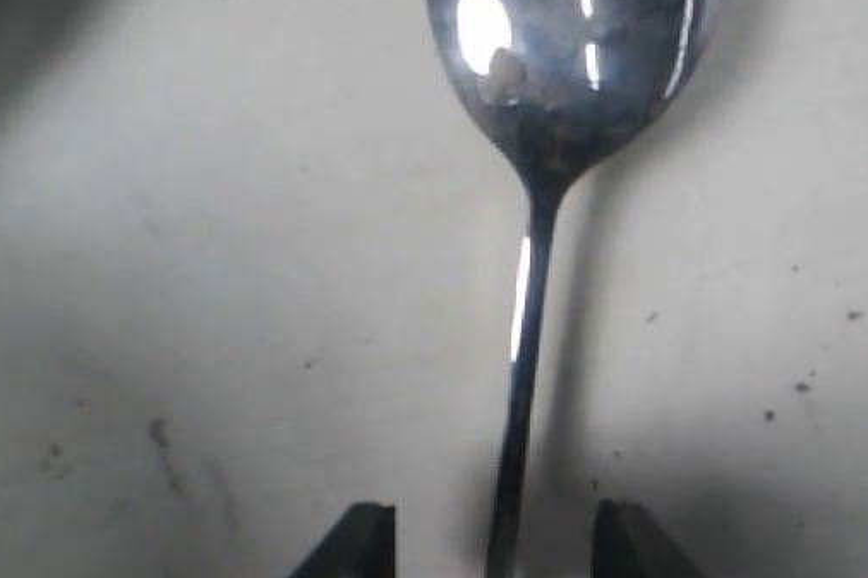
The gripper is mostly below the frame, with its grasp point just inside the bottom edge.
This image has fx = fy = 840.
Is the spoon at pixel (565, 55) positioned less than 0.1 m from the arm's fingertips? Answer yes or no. Yes.
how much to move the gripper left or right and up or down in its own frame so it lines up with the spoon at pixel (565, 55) 0.009 m right / 0.068 m up.
